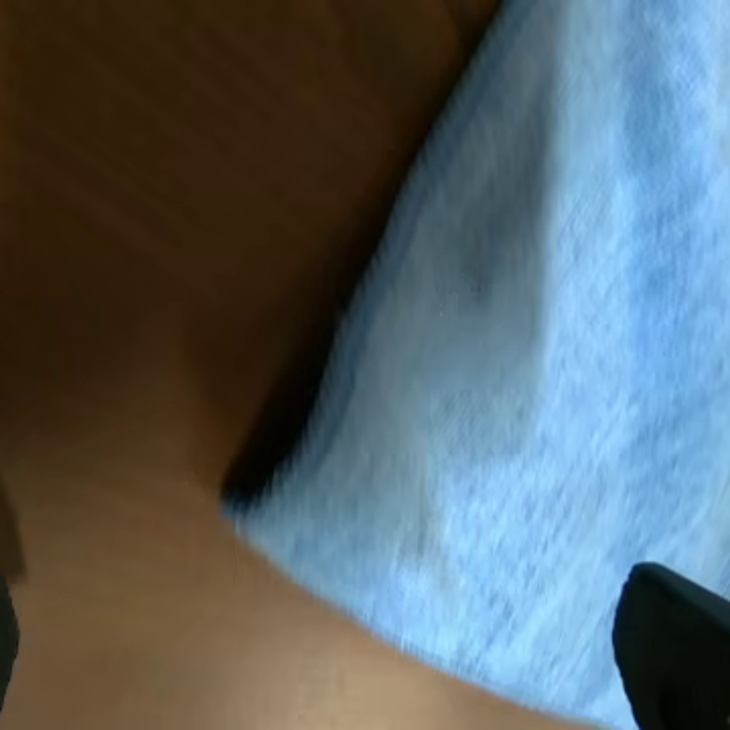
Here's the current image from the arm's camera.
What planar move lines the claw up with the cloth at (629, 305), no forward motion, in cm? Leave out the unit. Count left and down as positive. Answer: (-8.7, -1.0)
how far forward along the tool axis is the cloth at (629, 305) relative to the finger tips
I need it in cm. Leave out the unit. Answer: 9.3
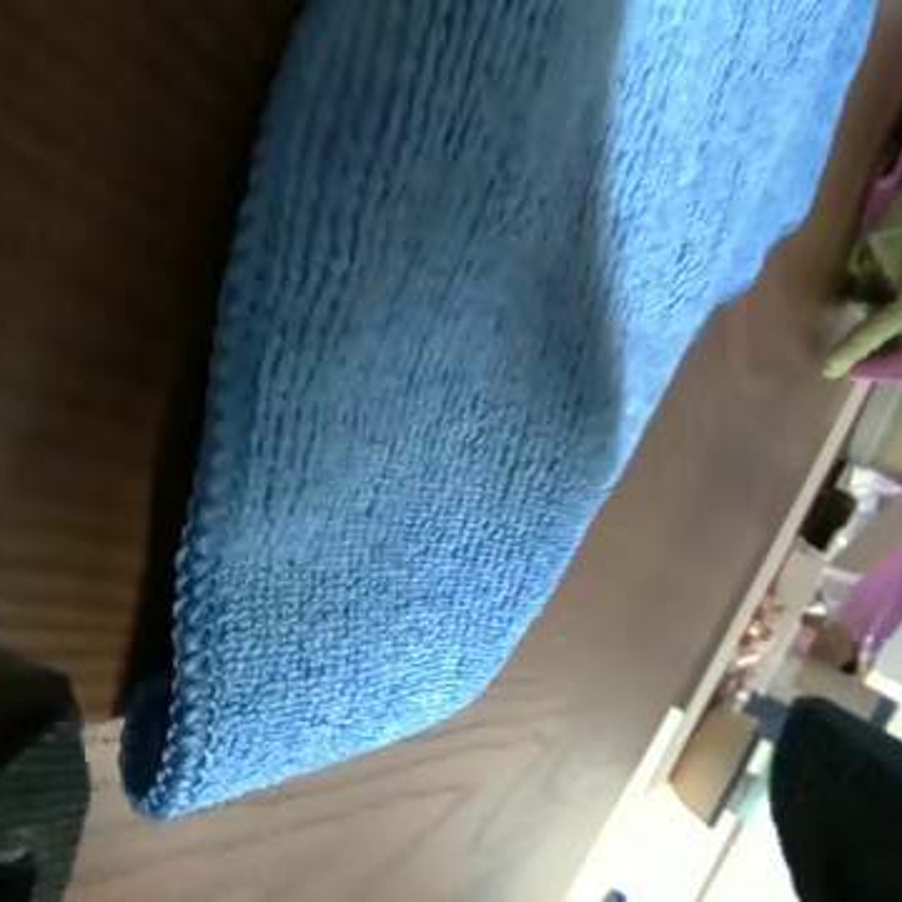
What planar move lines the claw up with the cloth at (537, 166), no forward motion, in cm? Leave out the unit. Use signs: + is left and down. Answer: (-1.6, -6.0)
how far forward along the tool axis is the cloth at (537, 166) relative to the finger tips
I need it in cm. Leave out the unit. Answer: 3.1
